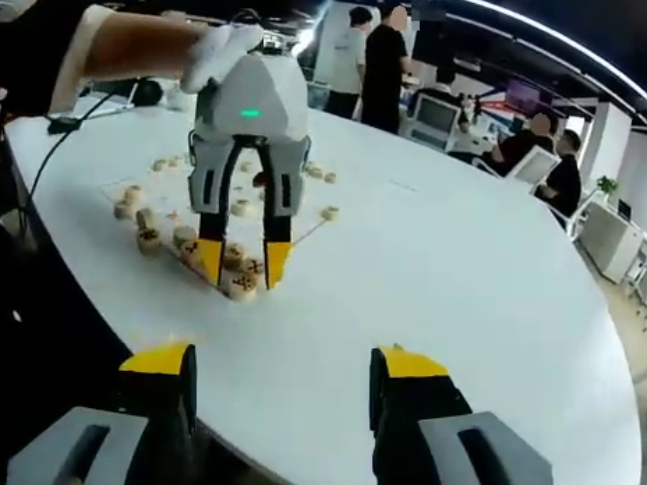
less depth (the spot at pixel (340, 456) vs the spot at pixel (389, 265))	The spot at pixel (340, 456).
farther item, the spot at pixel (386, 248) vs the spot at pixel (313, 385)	The spot at pixel (386, 248).
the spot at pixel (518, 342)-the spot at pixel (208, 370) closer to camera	The spot at pixel (208, 370).
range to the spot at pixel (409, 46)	130.2 in.
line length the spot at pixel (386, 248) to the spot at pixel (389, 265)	1.4 in.
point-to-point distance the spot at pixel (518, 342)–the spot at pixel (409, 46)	167.0 in.
